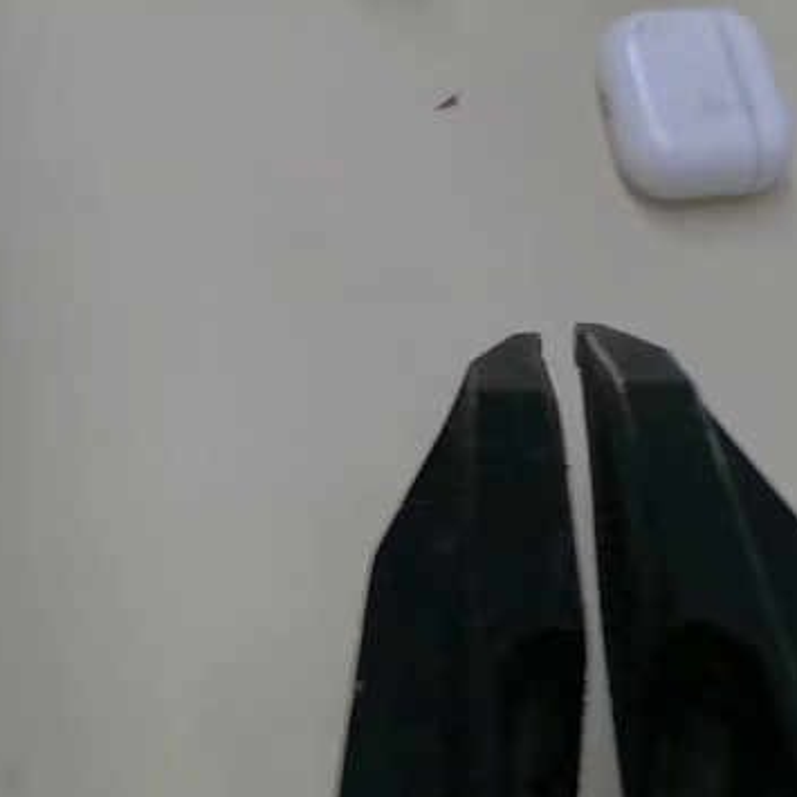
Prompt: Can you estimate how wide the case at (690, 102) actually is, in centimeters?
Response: 4.2 centimeters.

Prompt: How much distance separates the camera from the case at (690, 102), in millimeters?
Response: 206 millimeters.

